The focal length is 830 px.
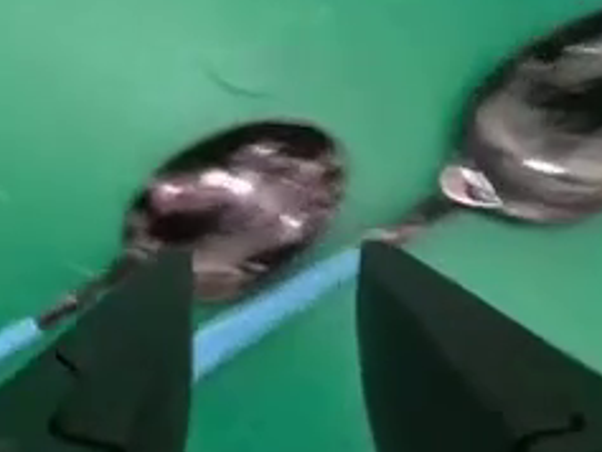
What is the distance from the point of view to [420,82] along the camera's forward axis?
199 mm

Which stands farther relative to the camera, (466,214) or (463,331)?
(466,214)

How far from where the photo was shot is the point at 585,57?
197 mm

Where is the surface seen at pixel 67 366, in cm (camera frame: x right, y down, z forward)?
(-2.0, 1.2, 7.1)

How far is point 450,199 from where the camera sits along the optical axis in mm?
198

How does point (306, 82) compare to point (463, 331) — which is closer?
point (463, 331)

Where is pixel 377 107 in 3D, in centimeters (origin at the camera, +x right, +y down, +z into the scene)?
(1.7, -2.8, 19.7)

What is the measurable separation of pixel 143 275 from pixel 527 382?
0.042m

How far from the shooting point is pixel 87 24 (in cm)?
19.0

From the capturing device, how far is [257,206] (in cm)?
18.5

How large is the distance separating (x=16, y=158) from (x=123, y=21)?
42 mm

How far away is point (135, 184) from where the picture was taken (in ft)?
0.622

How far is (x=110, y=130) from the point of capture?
190mm

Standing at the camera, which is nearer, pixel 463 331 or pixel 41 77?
pixel 463 331

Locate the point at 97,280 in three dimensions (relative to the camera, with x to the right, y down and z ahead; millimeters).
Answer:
(-47, 13, 187)

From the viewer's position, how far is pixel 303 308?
19.2 centimetres

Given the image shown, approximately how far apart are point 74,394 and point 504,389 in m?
0.035

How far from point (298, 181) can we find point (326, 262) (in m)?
0.020

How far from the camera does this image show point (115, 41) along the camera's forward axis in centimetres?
19.1

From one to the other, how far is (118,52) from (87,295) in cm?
5.8

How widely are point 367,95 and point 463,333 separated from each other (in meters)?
0.123
